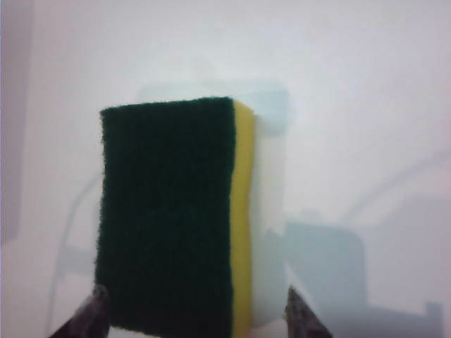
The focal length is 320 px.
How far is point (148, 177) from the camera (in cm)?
15.3
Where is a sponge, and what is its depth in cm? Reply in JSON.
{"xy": [173, 262], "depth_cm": 14.5}
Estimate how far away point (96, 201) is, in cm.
20.0
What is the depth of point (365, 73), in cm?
14.5
